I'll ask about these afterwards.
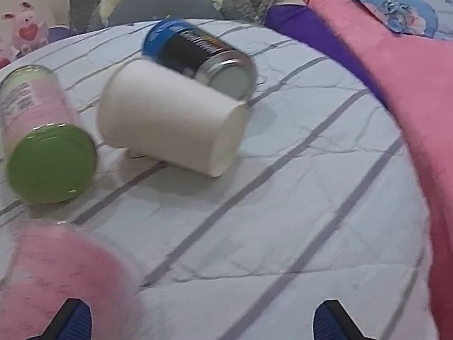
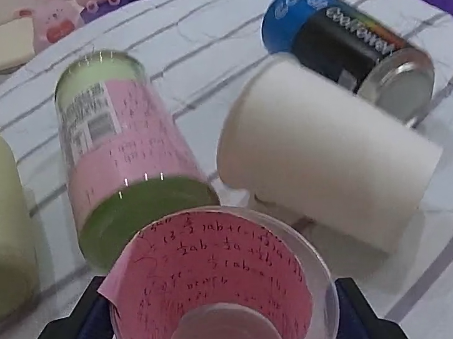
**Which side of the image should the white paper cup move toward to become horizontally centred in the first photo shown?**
right

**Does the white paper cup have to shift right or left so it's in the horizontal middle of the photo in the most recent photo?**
left

